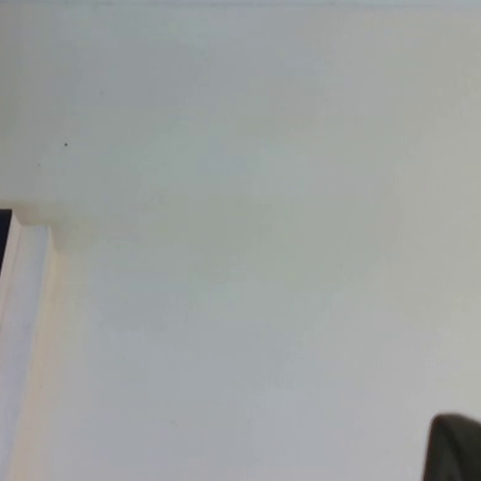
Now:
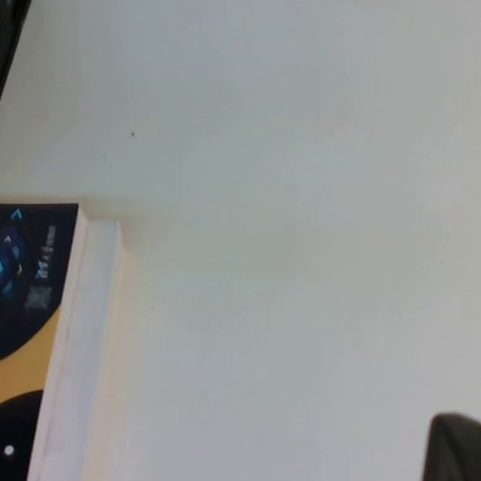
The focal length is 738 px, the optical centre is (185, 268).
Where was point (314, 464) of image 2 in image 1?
[223, 446]
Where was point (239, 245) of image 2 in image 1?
[162, 250]
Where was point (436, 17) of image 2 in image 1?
[344, 44]
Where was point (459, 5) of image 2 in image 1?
[365, 34]
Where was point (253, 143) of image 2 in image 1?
[176, 155]
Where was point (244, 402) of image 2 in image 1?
[163, 392]
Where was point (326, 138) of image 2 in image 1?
[243, 153]
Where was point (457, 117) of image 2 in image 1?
[358, 137]
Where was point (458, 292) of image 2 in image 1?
[353, 293]
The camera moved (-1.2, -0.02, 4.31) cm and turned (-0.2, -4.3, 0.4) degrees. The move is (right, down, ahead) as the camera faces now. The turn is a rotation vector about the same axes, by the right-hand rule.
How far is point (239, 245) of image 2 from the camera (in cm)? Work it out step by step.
Match in image 1: (162, 250)
Lens distortion: small
Without the rotation = (162, 250) rotated by (0.2, 4.3, -0.4) degrees = (217, 247)
Shift in x = 217 - 239 = -22 px
Pixels from centre = 217 - 185 = 32 px
Depth = (focal length * move right - pixels from centre * move ahead) / shift = (738 * (-1.2) - 32 * 4.31) / (-22) = (-885.6 - 137.92) / (-22) = -1023.52 / (-22) = 46.5 cm
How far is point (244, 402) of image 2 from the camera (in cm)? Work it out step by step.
Match in image 1: (163, 392)
Lens distortion: small
Without the rotation = (163, 392) rotated by (0.2, 4.3, -0.4) degrees = (219, 389)
Shift in x = 219 - 244 = -25 px
Pixels from centre = 219 - 185 = 34 px
Depth = (focal length * move right - pixels from centre * move ahead) / shift = (738 * (-1.2) - 34 * 4.31) / (-25) = (-885.6 - 146.54) / (-25) = -1032.14 / (-25) = 41.3 cm
